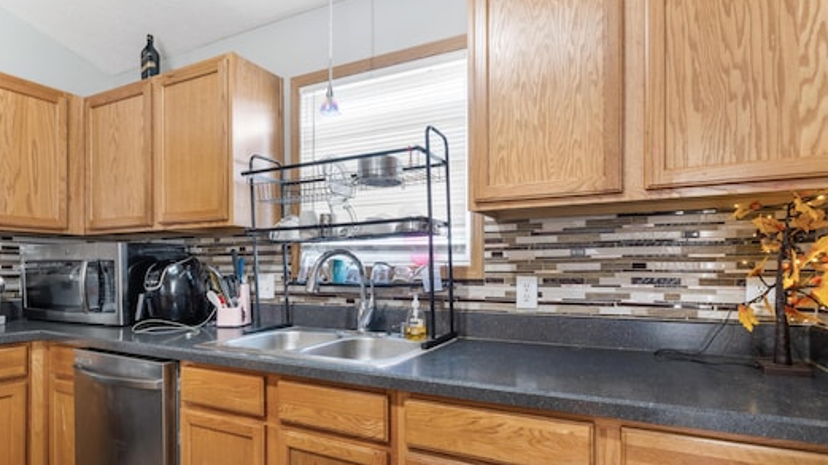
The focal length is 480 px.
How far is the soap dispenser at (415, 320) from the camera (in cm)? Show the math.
Edge pixels: (415, 293), (415, 341)
Physical size ~ 17.3 cm
Size in the image = 341 - 293 = 48 px
Depth = focal length * physical size / size in the image = 480 * 17.3 / 48 = 173.0 cm
